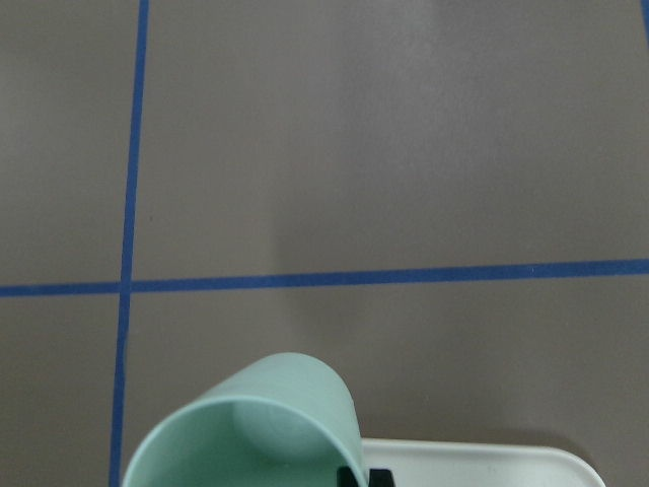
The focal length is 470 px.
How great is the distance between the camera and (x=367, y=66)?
0.36m

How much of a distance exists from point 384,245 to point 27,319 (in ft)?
1.00

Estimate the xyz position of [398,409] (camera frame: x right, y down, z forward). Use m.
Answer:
(0.051, 0.116, 0.325)

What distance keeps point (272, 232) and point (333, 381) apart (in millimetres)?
161

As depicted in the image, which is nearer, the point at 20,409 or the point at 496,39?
the point at 496,39

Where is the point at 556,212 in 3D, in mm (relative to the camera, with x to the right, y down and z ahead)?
(158, -20, 319)

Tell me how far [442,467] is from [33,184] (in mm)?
399

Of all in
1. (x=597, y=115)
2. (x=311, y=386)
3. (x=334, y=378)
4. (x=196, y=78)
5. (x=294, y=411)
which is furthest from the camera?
(x=196, y=78)

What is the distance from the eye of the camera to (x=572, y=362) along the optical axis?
1.007 ft

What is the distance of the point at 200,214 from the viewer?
371 mm

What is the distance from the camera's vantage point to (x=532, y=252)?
1.047 feet

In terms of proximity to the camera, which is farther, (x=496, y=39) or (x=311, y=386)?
(x=496, y=39)

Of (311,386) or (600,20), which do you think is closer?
(311,386)

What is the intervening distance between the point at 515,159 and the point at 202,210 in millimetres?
237

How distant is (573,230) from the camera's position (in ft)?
1.03

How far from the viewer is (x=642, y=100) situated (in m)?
0.32

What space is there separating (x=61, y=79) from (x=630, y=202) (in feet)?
1.52

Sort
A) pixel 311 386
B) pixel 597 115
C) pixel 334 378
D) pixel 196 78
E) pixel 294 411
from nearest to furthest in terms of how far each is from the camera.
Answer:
pixel 294 411
pixel 311 386
pixel 334 378
pixel 597 115
pixel 196 78

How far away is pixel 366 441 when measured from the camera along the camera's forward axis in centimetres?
32.2

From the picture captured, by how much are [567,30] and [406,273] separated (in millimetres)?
207

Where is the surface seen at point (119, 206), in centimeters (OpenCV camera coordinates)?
(-17.0, -2.9, 38.6)

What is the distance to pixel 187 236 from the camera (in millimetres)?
371

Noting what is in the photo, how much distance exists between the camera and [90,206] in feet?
1.29
